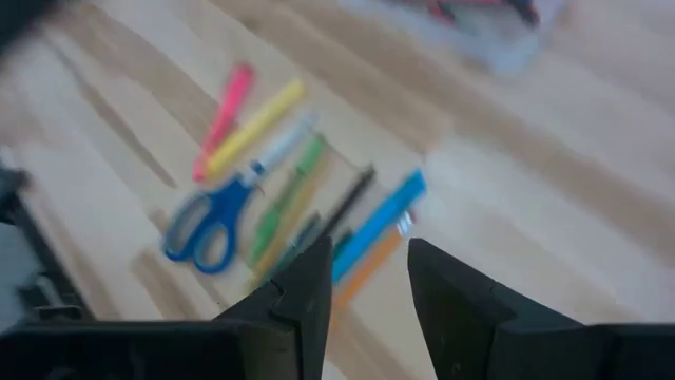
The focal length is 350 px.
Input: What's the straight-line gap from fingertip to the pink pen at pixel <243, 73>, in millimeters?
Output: ~329 mm.
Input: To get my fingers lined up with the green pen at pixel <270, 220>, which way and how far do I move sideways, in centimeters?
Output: 7.3 cm left.
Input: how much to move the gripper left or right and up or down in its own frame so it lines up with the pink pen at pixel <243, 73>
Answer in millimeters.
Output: 116 mm left and 46 mm up.
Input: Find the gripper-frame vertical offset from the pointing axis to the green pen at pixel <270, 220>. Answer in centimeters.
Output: 7.8 cm down.
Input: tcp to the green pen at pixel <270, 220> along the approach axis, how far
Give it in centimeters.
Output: ~18.9 cm.
